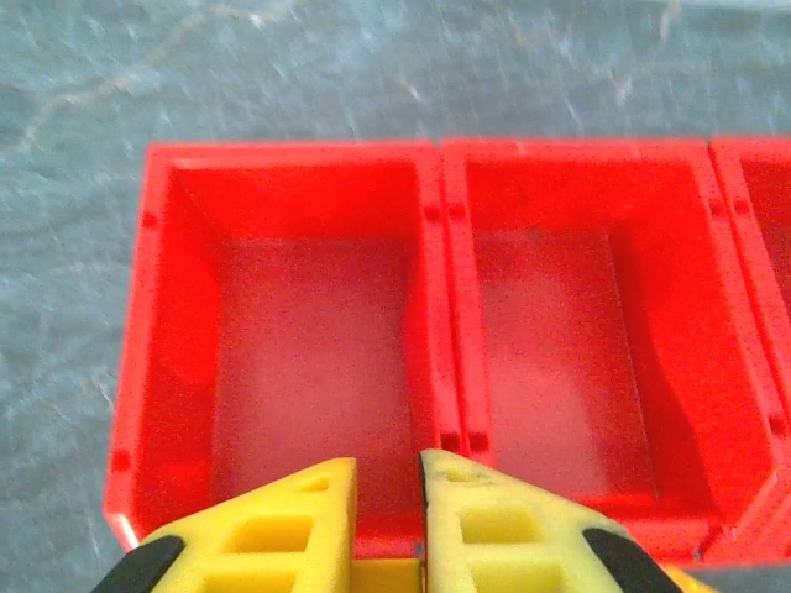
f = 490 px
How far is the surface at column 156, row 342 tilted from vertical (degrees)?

5 deg.

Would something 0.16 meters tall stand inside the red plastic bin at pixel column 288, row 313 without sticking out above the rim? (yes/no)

No.

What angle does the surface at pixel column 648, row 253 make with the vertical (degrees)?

1 deg.

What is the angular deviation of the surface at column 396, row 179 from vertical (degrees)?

3 deg.

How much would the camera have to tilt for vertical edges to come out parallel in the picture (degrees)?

72 deg.

